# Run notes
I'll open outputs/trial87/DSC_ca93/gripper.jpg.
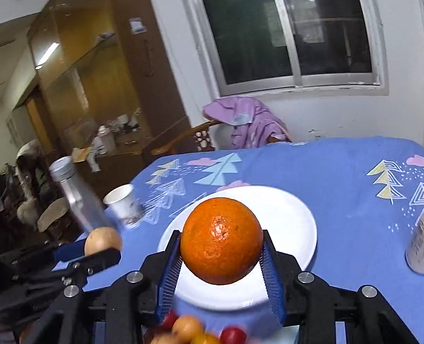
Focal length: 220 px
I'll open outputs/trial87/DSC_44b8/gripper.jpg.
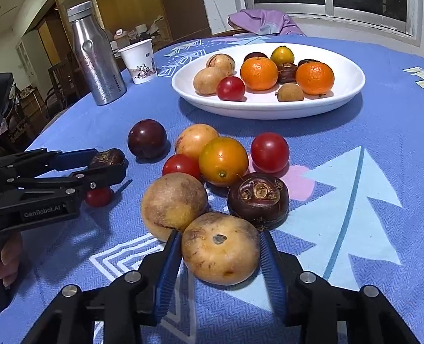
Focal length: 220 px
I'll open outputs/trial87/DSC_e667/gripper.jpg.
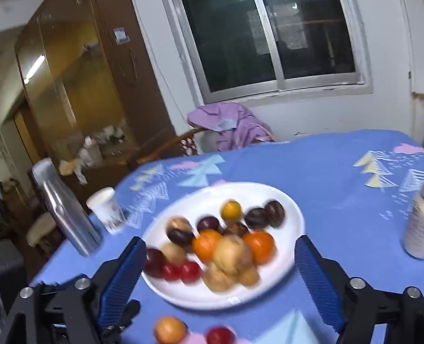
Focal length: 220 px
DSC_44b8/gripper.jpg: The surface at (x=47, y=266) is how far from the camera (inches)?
Depth: 5.8 in.
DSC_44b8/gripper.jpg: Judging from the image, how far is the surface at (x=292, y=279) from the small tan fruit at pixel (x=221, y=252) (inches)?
Around 1.6 in.
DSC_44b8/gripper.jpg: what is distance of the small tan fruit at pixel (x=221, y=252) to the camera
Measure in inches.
Its depth is about 4.0 in.
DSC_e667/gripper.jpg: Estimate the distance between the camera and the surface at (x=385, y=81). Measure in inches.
36.9 in, roughly.
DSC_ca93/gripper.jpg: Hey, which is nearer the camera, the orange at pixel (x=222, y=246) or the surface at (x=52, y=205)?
Should be the orange at pixel (x=222, y=246).
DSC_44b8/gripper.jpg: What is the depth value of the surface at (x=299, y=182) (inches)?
Maybe 6.4 in.
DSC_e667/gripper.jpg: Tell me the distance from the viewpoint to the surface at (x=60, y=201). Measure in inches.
14.2 in, roughly.
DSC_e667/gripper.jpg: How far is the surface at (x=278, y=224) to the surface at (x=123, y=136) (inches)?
About 59.6 in, straight-line.
